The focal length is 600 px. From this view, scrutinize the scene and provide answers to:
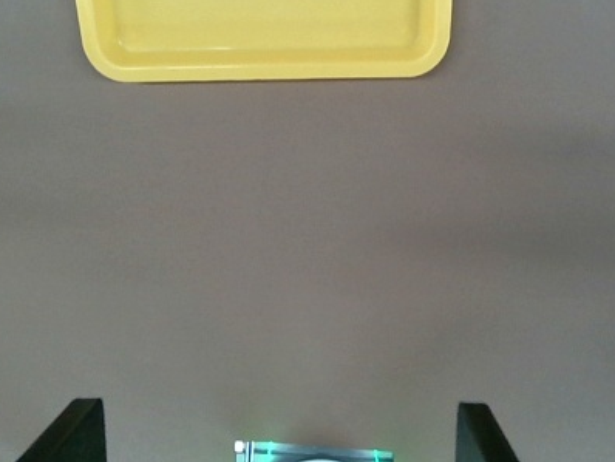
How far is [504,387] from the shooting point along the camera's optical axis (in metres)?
0.711

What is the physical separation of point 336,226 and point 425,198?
3.87 inches

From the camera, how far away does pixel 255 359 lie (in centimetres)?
70.9

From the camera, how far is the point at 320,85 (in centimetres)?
57.6

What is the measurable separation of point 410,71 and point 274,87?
132 mm

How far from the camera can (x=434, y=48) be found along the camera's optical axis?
0.539m

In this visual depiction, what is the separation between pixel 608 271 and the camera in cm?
64.3

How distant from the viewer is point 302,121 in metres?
0.591

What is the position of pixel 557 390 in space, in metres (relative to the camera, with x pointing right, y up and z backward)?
(0.297, -0.189, -0.710)

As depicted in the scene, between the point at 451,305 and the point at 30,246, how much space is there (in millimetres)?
469

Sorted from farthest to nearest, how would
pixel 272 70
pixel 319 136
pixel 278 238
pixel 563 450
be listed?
1. pixel 563 450
2. pixel 278 238
3. pixel 319 136
4. pixel 272 70

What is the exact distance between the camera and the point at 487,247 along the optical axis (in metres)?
0.638

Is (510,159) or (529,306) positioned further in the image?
(529,306)

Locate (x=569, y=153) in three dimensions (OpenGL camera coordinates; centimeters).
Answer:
(26.5, 7.8, -59.1)

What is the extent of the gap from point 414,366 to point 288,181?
26.9 centimetres

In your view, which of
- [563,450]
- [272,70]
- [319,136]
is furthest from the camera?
[563,450]

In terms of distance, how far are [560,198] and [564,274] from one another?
3.57 inches

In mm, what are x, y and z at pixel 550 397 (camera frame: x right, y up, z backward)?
(291, -199, -715)

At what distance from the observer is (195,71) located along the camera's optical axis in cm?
55.7

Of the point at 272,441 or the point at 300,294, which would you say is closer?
the point at 300,294

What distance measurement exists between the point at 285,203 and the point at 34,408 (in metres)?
0.416

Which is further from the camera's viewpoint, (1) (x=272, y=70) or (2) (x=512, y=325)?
(2) (x=512, y=325)

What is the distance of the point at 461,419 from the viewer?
0.144 m
